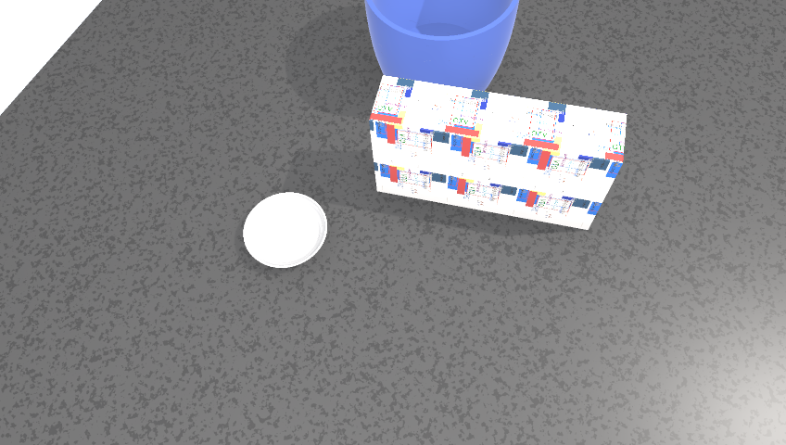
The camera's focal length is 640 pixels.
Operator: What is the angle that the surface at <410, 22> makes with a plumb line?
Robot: 14 deg
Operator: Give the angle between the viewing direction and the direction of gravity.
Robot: 27 deg
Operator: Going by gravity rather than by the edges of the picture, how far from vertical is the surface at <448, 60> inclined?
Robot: 2 deg
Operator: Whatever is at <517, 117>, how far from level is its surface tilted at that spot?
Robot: 0 deg
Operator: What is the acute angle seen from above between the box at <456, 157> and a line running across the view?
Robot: 13 deg
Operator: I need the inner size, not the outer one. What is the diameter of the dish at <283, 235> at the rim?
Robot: 6 centimetres
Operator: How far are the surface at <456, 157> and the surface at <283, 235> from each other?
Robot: 15 centimetres
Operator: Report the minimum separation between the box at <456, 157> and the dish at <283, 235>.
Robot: 5 centimetres
